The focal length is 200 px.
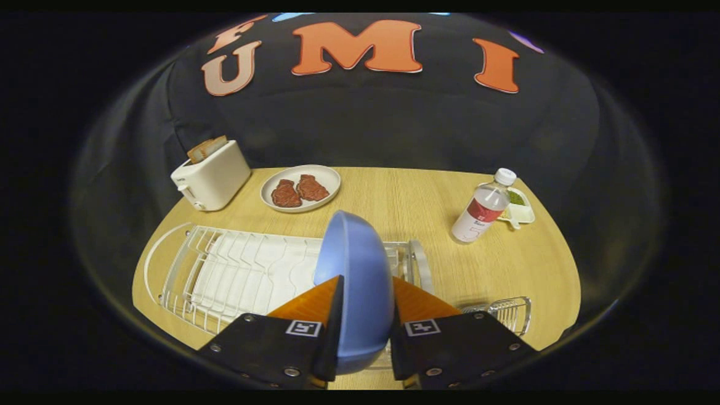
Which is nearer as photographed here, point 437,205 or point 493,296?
point 493,296

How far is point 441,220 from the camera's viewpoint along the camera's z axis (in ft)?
1.275

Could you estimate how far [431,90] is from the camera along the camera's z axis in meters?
0.398

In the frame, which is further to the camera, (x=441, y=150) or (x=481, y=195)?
(x=441, y=150)

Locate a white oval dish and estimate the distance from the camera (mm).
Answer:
(300,188), 456 mm

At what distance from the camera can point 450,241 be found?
351mm

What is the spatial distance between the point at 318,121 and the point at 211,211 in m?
0.398

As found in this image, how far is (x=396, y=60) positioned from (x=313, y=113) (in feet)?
0.890

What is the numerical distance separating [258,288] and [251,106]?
556mm

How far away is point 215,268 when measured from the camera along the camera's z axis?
298 millimetres

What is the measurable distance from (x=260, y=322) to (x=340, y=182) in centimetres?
40.2

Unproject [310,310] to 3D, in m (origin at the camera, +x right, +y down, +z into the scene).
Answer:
(-0.026, 0.064, 0.089)

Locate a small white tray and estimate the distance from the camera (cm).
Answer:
[523, 212], 37.9 cm

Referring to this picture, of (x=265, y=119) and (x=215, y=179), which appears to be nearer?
(x=215, y=179)

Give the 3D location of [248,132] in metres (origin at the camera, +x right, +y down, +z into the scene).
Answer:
(-0.360, -0.262, 0.547)

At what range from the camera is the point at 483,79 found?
33.1 centimetres

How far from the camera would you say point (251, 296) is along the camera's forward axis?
267 millimetres

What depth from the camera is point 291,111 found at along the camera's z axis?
0.488 m

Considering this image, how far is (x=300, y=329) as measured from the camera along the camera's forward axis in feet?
0.215

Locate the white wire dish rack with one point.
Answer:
[230, 276]
